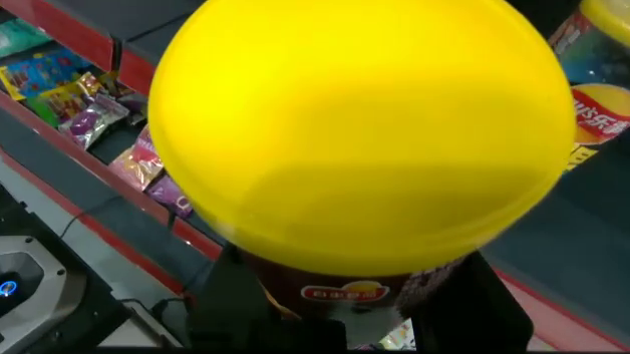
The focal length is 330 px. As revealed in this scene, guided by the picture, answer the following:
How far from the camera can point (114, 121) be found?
81.4cm

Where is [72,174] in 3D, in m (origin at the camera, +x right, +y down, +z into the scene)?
(-0.855, -0.007, 1.165)

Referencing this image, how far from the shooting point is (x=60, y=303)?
0.352 m

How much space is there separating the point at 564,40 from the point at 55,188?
1.405m

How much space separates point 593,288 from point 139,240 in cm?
114.3

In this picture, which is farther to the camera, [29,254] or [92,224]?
[92,224]

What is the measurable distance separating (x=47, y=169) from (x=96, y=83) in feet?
1.686

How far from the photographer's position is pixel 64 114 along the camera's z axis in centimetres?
81.8

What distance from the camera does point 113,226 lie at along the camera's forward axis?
109.8 centimetres

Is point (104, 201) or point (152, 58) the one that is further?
point (104, 201)

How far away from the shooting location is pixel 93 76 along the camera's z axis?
34.79 inches

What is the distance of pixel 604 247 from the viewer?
13.69 inches

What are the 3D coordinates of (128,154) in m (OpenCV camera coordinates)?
(-0.439, -0.052, 0.781)

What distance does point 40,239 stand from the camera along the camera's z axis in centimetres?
39.5

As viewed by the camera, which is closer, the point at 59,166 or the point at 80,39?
the point at 80,39

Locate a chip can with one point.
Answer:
[363,128]

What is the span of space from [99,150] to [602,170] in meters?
0.956

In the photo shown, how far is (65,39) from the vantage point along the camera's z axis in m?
0.430
